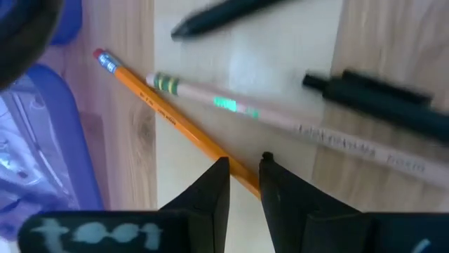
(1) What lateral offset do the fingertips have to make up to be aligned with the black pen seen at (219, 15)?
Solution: 1.3 centimetres left
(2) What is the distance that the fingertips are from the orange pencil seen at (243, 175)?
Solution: 0.4 centimetres
